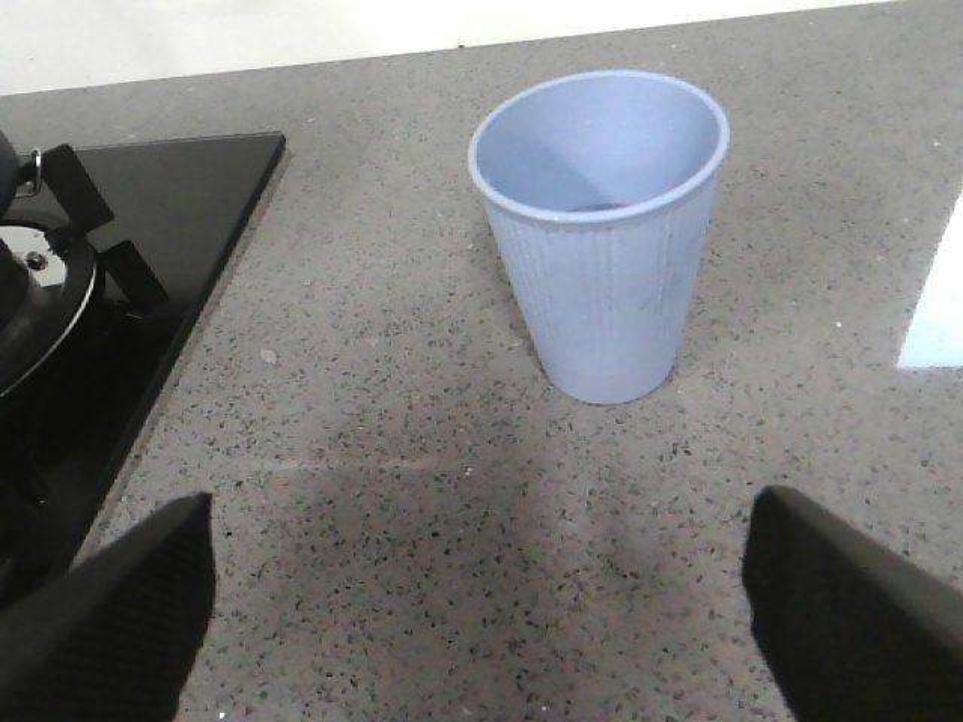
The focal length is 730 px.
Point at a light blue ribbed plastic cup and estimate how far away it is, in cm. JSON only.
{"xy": [593, 166], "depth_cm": 28.0}
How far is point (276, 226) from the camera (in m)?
0.421
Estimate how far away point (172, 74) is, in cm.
57.3
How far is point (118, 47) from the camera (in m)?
0.561
